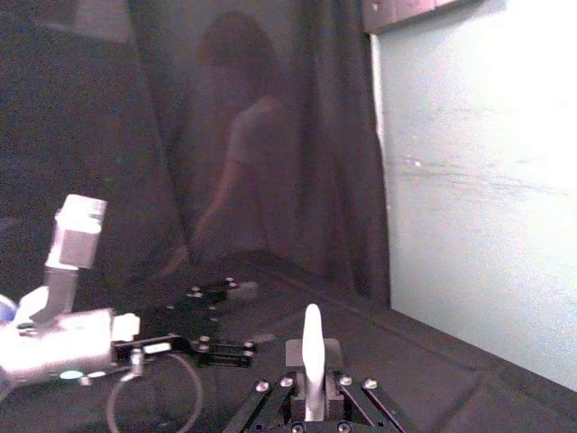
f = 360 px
Tell me the distance from the camera to the spot at 281,287. Answer in m. Tell me briefly. Answer: Around 0.671m.
depth of the spot at 214,200
Answer in m. Tell me briefly. Answer: Roughly 0.801m.
Less than 1m from the camera: is that where the spot at 156,129 is? Answer yes or no. Answer: Yes
